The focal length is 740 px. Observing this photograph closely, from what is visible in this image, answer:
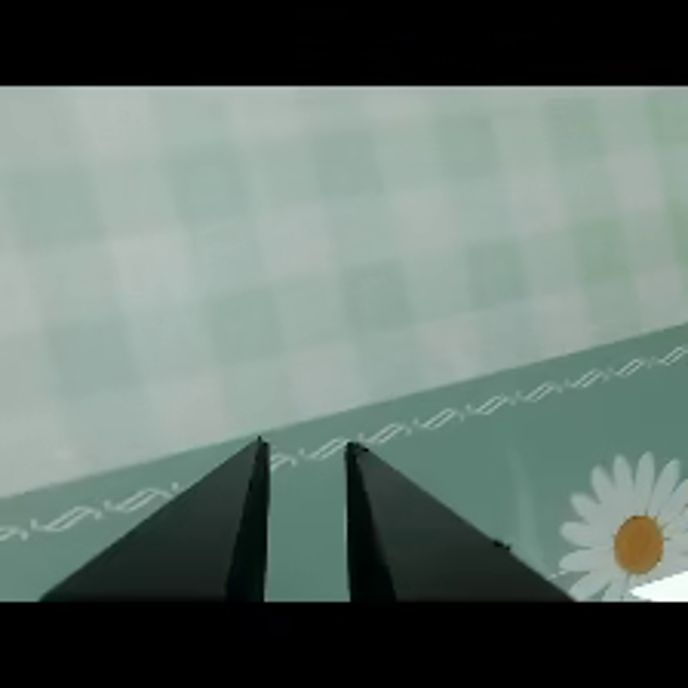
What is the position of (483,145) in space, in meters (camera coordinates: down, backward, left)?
(-0.127, -0.445, -0.098)

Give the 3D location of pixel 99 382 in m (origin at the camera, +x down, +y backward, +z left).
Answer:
(0.013, -0.368, 0.110)

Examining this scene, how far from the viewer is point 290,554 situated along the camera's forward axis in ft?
1.308

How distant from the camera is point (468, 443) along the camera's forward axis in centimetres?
43.5

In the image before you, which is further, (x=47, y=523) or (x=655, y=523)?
(x=655, y=523)

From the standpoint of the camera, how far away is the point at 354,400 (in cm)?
41.2

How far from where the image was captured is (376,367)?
0.417 m

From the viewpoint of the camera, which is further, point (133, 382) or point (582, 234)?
point (582, 234)

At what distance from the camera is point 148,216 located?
0.378 metres

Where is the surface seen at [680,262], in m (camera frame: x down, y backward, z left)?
(-0.062, -0.487, -0.238)

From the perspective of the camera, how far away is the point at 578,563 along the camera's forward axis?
45.7 centimetres

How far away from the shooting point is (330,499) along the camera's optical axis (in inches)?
16.00

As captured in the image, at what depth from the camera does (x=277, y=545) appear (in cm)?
39.7

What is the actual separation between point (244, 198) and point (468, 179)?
0.454ft

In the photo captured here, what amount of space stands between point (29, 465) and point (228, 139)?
195 millimetres

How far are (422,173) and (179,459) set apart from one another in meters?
0.213

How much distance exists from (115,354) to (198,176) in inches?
4.04

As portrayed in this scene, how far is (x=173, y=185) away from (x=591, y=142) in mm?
268

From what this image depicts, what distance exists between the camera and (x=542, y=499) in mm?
450

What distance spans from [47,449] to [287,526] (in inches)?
5.11

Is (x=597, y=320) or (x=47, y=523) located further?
(x=597, y=320)
